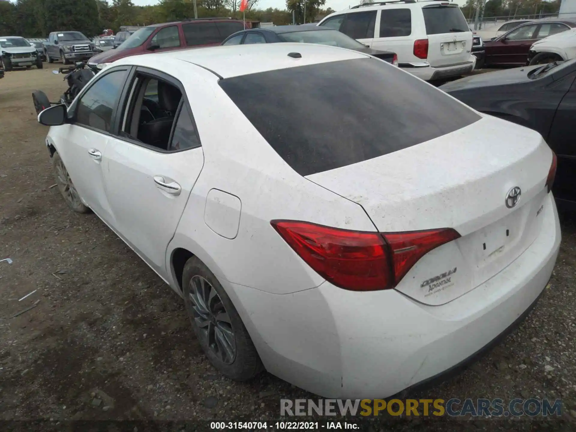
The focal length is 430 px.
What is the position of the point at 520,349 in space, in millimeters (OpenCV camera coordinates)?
(1298, 743, 2428)

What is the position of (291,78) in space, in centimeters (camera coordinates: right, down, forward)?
(2, -74, 234)

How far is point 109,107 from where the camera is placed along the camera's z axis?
3.12m

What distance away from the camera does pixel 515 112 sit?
11.8ft

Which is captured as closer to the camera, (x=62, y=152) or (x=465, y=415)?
(x=465, y=415)

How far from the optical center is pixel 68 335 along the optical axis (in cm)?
279

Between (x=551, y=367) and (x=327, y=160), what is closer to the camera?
(x=327, y=160)

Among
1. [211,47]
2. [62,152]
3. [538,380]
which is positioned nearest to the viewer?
[538,380]

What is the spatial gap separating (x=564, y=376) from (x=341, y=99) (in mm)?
1826

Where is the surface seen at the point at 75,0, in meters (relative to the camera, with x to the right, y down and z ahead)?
(-21.69, -22.06, 44.41)

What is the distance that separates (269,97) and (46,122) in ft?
7.66

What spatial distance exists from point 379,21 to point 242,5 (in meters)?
11.6

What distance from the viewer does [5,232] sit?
431 centimetres

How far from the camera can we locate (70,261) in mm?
3695

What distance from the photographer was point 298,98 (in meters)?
2.20

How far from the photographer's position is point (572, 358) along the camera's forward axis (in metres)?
2.33

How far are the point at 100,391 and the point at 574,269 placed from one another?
3.19 m

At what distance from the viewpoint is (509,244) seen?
6.24ft

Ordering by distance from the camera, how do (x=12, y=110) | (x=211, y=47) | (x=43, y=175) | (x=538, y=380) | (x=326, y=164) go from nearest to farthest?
1. (x=326, y=164)
2. (x=538, y=380)
3. (x=211, y=47)
4. (x=43, y=175)
5. (x=12, y=110)

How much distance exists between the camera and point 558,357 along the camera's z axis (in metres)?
2.35

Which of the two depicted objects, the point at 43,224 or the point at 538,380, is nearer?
the point at 538,380

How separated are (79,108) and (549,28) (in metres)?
13.3

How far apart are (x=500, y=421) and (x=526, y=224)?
931 mm
